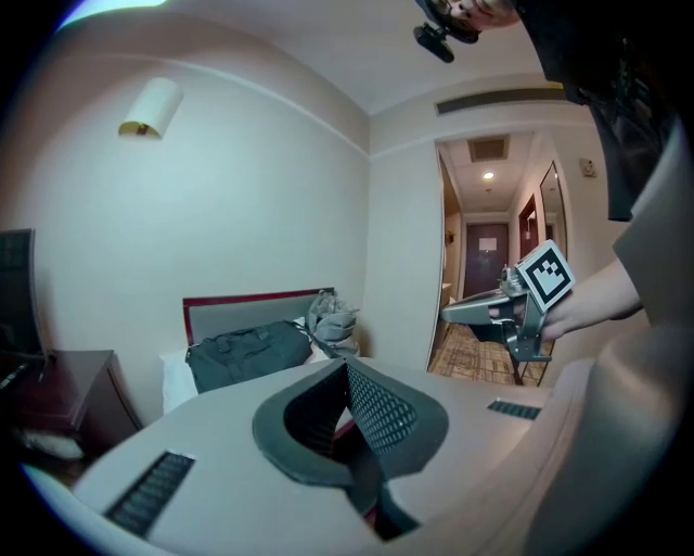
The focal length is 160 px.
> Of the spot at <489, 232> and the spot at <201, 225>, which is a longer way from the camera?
The spot at <489, 232>.
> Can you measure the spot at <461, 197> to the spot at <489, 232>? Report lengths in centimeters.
Around 107.8 centimetres.
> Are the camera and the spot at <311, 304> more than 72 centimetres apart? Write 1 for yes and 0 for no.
1
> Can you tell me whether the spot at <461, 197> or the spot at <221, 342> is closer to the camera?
The spot at <221, 342>.
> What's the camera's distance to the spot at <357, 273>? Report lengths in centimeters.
Around 142.7 centimetres.
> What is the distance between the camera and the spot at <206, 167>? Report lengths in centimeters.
Around 55.7 centimetres.
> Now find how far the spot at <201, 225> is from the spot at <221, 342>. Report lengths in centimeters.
Around 52.0 centimetres.
